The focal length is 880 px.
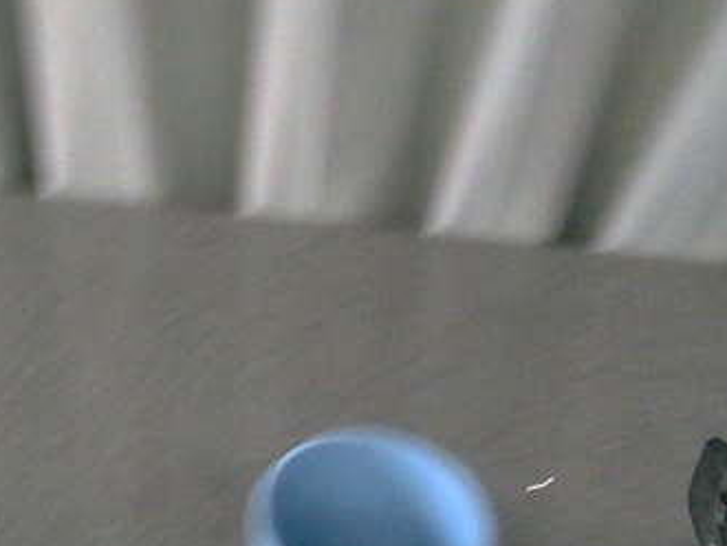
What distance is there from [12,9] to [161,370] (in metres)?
0.280

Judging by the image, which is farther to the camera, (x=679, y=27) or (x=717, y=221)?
(x=717, y=221)

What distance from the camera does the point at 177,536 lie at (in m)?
0.382

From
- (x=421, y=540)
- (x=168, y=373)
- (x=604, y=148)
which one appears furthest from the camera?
(x=604, y=148)

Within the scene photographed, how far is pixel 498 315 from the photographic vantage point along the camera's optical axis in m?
0.535

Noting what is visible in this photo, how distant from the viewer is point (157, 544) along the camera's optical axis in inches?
14.86

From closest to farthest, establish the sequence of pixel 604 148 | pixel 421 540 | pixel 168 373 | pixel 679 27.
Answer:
pixel 421 540
pixel 168 373
pixel 679 27
pixel 604 148

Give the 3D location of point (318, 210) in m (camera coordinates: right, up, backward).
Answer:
(-0.032, 0.043, -0.612)

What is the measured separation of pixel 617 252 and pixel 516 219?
6.8 centimetres

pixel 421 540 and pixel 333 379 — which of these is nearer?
pixel 421 540

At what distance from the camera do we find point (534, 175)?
60.7 centimetres

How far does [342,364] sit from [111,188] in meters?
0.233

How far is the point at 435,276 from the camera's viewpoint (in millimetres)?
558

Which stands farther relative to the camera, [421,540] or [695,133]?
[695,133]

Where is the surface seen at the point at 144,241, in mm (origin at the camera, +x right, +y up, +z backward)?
(-141, 21, -552)

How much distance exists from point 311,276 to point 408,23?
6.59 inches

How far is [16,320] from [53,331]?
2.4cm

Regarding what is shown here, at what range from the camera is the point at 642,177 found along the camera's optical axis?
609mm

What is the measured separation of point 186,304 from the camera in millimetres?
506

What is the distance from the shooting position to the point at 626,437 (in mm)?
468

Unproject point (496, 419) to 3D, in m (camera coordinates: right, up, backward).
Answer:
(0.067, -0.075, -0.465)

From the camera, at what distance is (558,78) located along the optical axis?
571 millimetres

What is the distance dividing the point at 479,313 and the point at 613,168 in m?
0.158
